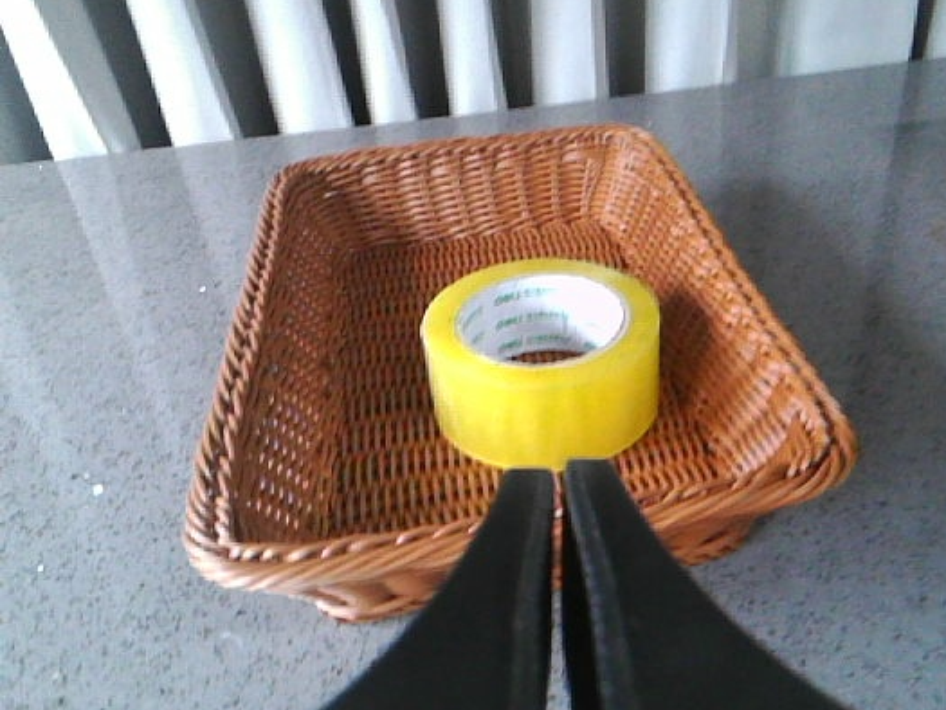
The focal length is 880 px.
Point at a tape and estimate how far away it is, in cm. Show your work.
Location: (510, 415)
Edges: (427, 364), (658, 364)
Size in pixels = 658 - 427 = 231 px
Real size ≈ 10.3 cm
Depth = focal length · real size / size in pixels = 880 · 10.3 / 231 = 39.2 cm
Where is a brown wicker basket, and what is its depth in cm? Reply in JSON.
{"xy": [334, 498], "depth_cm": 38.8}
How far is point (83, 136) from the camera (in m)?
0.742
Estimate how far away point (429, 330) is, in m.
0.408
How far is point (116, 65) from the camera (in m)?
0.740
